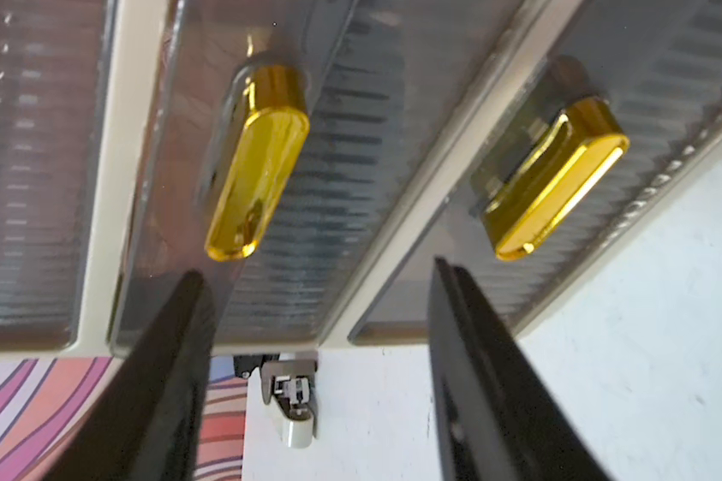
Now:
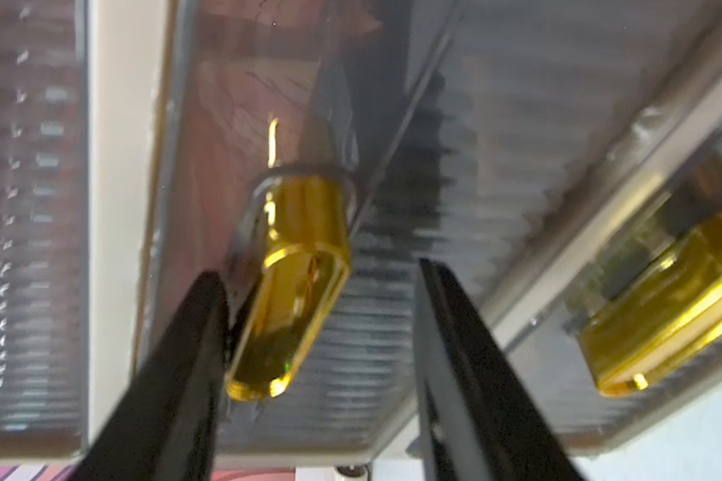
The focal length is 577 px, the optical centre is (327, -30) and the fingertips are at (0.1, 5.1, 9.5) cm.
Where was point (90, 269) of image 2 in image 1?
[101, 149]
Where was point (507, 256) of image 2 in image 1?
[428, 141]
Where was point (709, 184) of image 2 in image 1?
[568, 76]
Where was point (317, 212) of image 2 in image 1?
[283, 90]
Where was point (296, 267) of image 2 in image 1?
[267, 132]
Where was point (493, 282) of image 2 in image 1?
[417, 164]
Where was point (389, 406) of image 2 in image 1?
[334, 289]
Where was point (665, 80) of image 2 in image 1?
out of view
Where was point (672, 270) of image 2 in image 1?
[547, 150]
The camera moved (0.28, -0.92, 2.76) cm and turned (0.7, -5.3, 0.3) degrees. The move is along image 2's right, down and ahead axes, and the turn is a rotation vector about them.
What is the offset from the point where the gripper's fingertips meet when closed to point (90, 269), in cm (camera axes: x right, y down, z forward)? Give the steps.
Same point in image 1: (101, 149)
Lens distortion: small
Without the rotation = (101, 149) rotated by (-0.7, 5.3, -0.3) degrees = (161, 152)
Disparity in y = 152 - 269 = -117 px
Pixels from centre = 152 - (-30) = 182 px
Depth = (focal length * move down - pixels from centre * move ahead) / disparity = (577 * (-0.92) - 182 * 2.76) / (-117) = (-530.84 - 502.32) / (-117) = -1033.16 / (-117) = 8.8 cm
Right of the camera ~ -3.6 cm
Down from the camera ~ 4.3 cm
From the fingertips = (right, down, depth) - fingertips = (-3.6, 4.3, 8.8) - (0.1, 5.1, 9.5) = (-3.7, -0.8, -0.7) cm
Between the fingers? maybe
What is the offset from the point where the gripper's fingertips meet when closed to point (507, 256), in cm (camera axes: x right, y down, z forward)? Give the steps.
Same point in image 1: (428, 141)
Lens distortion: small
Without the rotation = (428, 141) rotated by (-0.7, 5.3, -0.3) degrees = (486, 152)
Disparity in y = 152 - 256 = -104 px
Pixels from centre = 152 - (-30) = 182 px
Depth = (focal length * move down - pixels from centre * move ahead) / disparity = (577 * (-0.92) - 182 * 2.76) / (-104) = (-530.84 - 502.32) / (-104) = -1033.16 / (-104) = 9.9 cm
Right of the camera ~ 3.1 cm
Down from the camera ~ 4.6 cm
From the fingertips = (right, down, depth) - fingertips = (3.1, 4.6, 9.9) - (0.1, 5.1, 9.5) = (3.0, -0.5, 0.4) cm
Between the fingers? maybe
